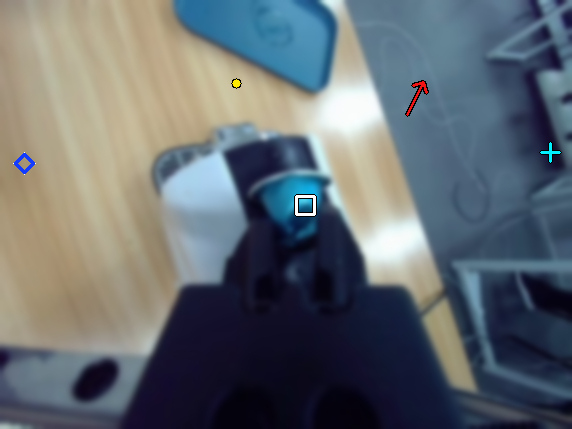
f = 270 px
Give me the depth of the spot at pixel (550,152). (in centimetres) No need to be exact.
260
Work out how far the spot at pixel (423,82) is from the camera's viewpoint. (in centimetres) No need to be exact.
181
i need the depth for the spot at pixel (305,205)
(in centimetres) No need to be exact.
12
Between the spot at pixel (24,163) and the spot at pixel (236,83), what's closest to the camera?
spot at pixel (24,163)
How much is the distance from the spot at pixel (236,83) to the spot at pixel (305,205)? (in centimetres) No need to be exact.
32
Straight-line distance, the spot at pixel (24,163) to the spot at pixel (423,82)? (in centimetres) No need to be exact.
215
